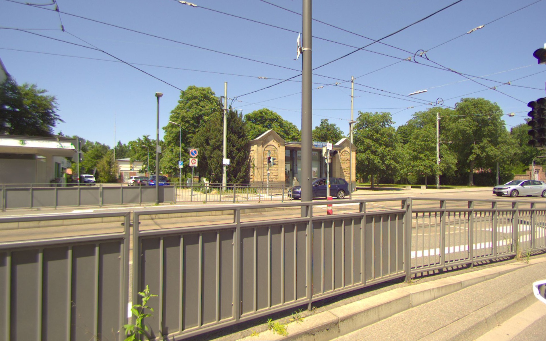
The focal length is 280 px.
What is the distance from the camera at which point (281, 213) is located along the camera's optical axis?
1077cm

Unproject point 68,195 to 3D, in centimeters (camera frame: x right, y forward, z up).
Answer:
(-786, 1065, -84)

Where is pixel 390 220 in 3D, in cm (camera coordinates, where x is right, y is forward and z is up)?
(388, 940, -154)

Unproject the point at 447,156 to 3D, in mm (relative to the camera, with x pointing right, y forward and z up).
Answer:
(24444, 39617, 2184)

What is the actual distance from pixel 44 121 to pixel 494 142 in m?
60.7

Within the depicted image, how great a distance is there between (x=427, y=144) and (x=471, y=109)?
1094 cm

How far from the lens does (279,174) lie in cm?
2519

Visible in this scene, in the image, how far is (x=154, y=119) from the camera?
1206cm

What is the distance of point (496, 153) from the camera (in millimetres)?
42441

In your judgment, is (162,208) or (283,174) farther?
(283,174)

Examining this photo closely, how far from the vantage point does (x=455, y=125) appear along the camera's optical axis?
44194 millimetres

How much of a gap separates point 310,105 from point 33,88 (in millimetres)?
32125

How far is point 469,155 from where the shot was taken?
4356 cm

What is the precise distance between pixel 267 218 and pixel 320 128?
33.0m

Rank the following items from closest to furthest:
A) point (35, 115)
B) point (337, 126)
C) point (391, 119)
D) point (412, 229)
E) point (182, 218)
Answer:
point (412, 229) → point (182, 218) → point (35, 115) → point (391, 119) → point (337, 126)

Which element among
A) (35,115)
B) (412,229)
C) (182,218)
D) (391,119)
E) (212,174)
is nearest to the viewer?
(412,229)

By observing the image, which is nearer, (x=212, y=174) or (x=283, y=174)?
(x=212, y=174)

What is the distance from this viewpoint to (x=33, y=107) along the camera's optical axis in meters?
25.2

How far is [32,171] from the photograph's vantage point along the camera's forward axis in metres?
18.6

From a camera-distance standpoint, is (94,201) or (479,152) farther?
(479,152)

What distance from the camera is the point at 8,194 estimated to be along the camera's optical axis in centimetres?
977

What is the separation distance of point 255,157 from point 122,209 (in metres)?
15.2

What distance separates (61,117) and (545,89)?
3541 centimetres
